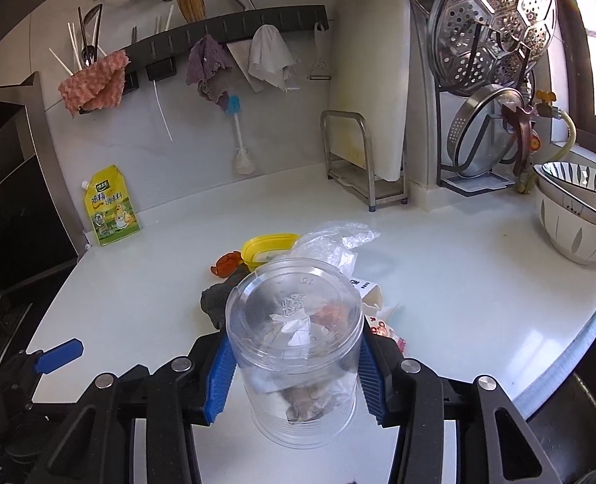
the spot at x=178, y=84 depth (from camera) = 18.1 inches
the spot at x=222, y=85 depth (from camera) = 16.7 inches
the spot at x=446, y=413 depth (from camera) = 2.3 inches
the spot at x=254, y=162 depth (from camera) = 23.2 inches
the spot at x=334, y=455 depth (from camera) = 5.7 inches
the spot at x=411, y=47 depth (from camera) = 11.7 inches
